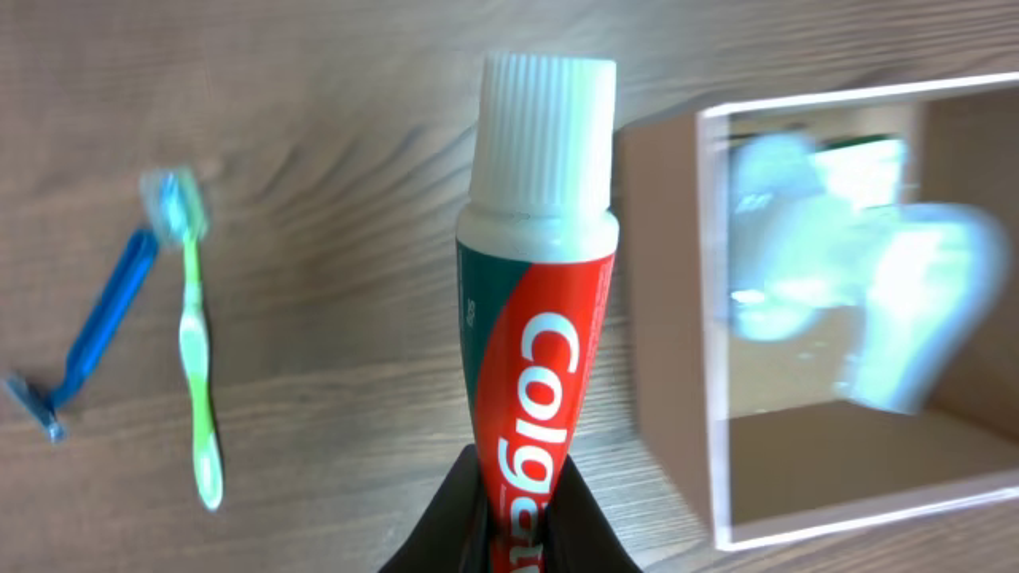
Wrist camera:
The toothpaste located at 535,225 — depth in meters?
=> Roughly 0.063 m
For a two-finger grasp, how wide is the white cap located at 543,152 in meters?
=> Roughly 0.017 m
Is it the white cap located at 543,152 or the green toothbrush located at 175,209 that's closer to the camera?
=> The white cap
